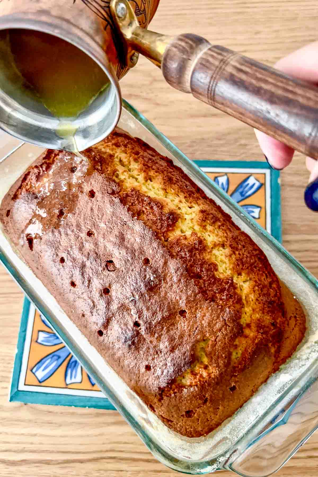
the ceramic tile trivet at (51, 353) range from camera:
0.53 meters
